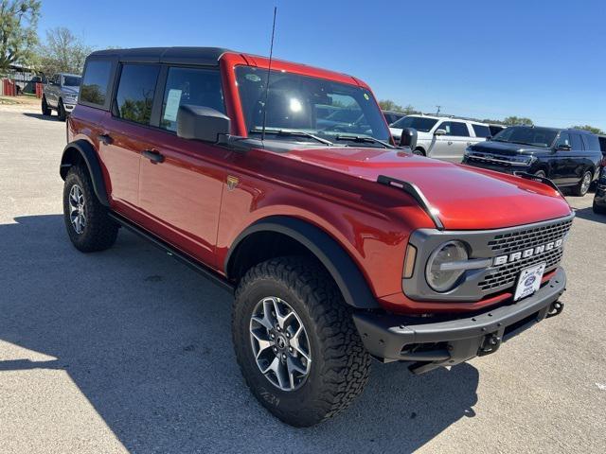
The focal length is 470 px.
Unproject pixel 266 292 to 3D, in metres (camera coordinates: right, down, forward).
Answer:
(-0.20, 0.37, 2.63)

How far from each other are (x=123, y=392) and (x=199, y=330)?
35.5 inches

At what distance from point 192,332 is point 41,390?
109 centimetres

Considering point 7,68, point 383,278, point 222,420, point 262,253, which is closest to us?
point 383,278

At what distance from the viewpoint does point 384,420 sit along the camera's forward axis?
9.05 ft

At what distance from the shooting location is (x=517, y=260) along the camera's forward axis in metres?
2.51

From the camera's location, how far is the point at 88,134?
474 cm

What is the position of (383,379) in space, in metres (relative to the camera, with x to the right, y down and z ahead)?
(0.55, 1.04, 3.18)

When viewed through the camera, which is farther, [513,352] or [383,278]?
[513,352]

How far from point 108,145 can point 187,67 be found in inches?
50.8

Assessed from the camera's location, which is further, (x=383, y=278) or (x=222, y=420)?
(x=222, y=420)

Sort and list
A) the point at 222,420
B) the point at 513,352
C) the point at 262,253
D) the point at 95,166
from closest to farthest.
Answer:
the point at 222,420 < the point at 262,253 < the point at 513,352 < the point at 95,166

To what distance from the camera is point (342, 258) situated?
7.50 feet

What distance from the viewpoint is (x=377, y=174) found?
257 centimetres

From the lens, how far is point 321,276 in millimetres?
2451

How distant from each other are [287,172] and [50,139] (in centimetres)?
1383

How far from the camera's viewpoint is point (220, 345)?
3396mm

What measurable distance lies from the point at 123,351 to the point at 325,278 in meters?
1.62

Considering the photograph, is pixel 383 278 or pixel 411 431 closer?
pixel 383 278

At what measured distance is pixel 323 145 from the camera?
3262 mm

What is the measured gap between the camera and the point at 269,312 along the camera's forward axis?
2688mm

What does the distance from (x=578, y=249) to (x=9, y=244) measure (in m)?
7.90

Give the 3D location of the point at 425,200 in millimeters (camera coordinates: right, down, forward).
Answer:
(562, -124, 2146)
